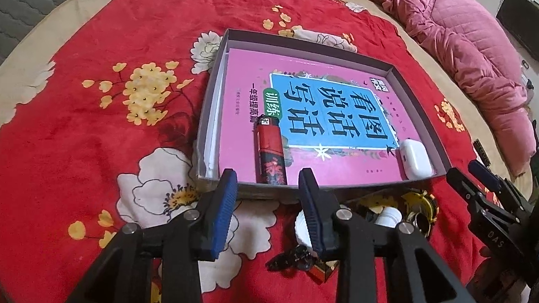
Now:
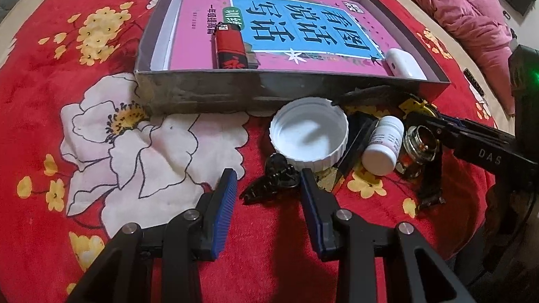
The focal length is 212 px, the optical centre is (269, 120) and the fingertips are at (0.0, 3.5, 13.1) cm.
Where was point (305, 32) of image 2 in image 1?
[333, 123]
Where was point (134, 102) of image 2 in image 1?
[188, 185]
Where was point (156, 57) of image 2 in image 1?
[207, 148]
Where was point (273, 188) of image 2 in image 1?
[291, 262]
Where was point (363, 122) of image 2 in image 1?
[368, 215]
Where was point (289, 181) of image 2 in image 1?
[306, 265]
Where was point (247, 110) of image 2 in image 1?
[279, 199]
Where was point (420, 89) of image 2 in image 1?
[422, 183]
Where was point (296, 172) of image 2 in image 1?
[311, 257]
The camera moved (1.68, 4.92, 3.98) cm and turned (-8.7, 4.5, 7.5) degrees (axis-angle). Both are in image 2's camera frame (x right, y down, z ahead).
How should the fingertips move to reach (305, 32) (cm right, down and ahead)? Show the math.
In image 1: (333, 123)
Lens distortion: too large to triangulate
Estimated depth: about 20.3 cm
Right of the camera: about 3.7 cm
Down from the camera: about -9.1 cm
From the fingertips = (right, down, depth) - fingertips = (3.7, -9.1, 20.3) - (0.0, 3.5, 13.1) = (3.7, -12.6, 7.2) cm
Between the fingers? no
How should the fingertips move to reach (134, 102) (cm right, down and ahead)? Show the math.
In image 1: (188, 185)
Lens distortion: too large to triangulate
Estimated depth: about 11.7 cm
Right of the camera: about -8.8 cm
Down from the camera: about -1.1 cm
From the fingertips = (right, down, depth) - fingertips = (-8.8, -1.1, 11.7) - (0.0, 3.5, 13.1) = (-8.8, -4.6, -1.4) cm
Between the fingers? no
